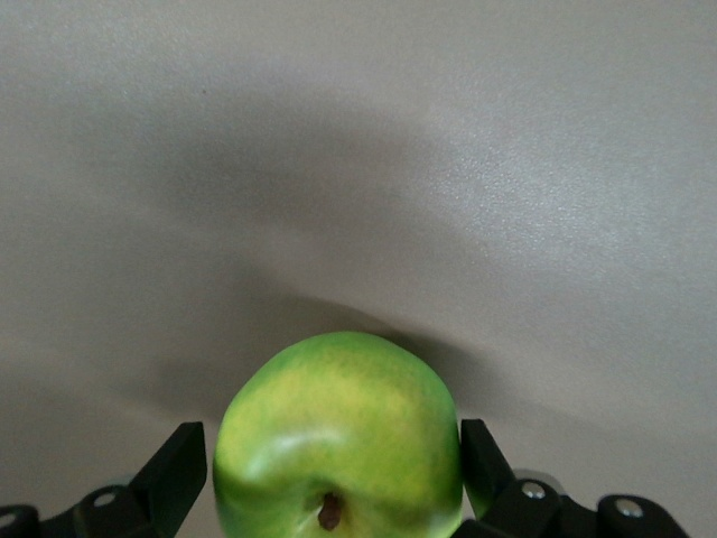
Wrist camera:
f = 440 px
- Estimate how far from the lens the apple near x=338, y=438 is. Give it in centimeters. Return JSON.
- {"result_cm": 11.6}
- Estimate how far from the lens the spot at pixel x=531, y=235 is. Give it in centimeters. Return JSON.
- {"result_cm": 15.7}
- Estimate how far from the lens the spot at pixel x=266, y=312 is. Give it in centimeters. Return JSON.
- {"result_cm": 17.2}
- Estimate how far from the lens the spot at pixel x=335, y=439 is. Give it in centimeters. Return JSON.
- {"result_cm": 11.6}
